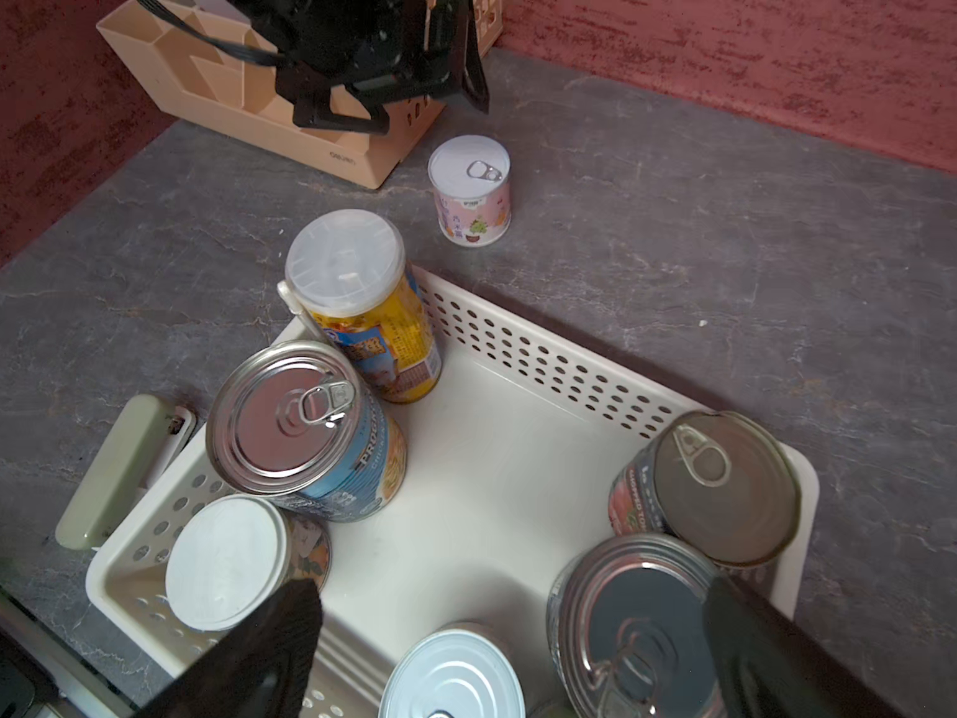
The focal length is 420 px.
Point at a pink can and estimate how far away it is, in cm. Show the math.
Pixel: (469, 161)
Opposite edges: (435, 191), (509, 190)
Apparent span = √((509 - 435)² + (191 - 190)²) = 74 px
Real span ≈ 6.8 cm
Distance from the camera = focal length · real span / apparent span = 420 · 6.8 / 74 = 38.6 cm
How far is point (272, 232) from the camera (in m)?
0.439
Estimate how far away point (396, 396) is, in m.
0.333
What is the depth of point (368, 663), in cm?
27.6
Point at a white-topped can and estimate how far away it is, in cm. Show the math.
Pixel: (453, 700)
Opposite edges: (386, 684), (520, 684)
Apparent span = 520 - 386 = 134 px
Real span ≈ 7.0 cm
Distance from the camera = focal length · real span / apparent span = 420 · 7.0 / 134 = 21.9 cm
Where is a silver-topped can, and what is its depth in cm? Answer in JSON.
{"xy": [303, 439], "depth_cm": 23.1}
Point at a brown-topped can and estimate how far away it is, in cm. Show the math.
Pixel: (709, 485)
Opposite edges: (693, 545), (733, 413)
Apparent span = √((733 - 693)² + (545 - 413)²) = 138 px
Real span ≈ 7.0 cm
Distance from the camera = focal length · real span / apparent span = 420 · 7.0 / 138 = 21.3 cm
